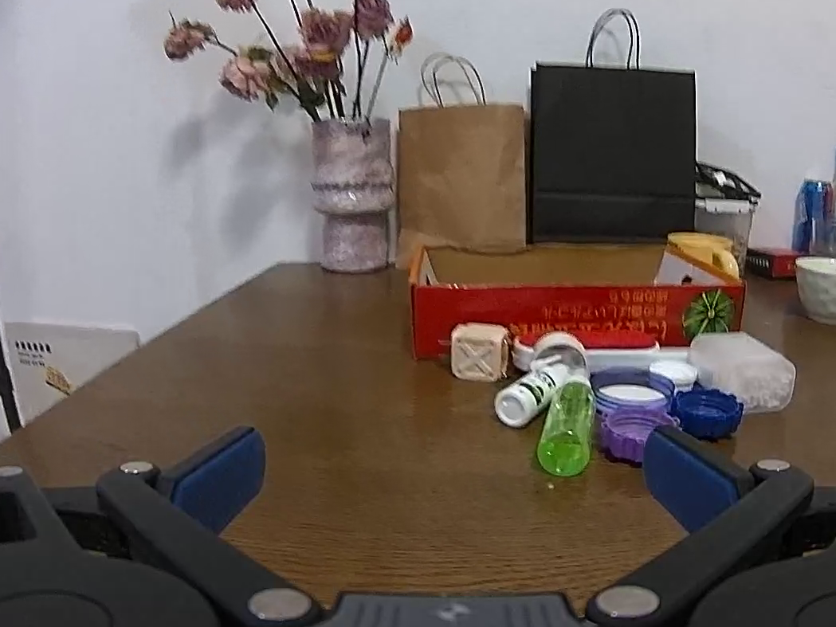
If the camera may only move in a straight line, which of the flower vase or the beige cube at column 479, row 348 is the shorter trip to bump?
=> the beige cube
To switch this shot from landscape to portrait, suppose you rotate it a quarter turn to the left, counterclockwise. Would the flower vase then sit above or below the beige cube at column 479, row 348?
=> below
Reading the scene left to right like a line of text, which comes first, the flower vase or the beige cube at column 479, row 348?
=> the flower vase
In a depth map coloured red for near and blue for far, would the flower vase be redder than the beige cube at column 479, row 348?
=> no
